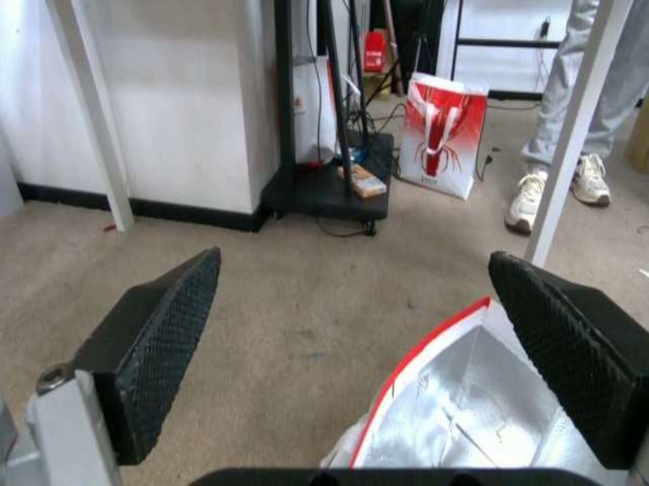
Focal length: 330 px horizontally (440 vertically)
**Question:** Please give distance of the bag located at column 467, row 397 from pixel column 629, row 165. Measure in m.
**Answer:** about 1.798 m

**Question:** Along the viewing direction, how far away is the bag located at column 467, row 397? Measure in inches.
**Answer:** about 15.3 in

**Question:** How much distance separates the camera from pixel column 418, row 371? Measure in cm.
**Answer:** about 31.3 cm

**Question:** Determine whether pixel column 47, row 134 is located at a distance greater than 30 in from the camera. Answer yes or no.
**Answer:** yes

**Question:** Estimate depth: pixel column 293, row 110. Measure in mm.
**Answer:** about 1027 mm

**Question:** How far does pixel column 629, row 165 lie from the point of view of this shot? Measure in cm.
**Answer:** about 155.0 cm

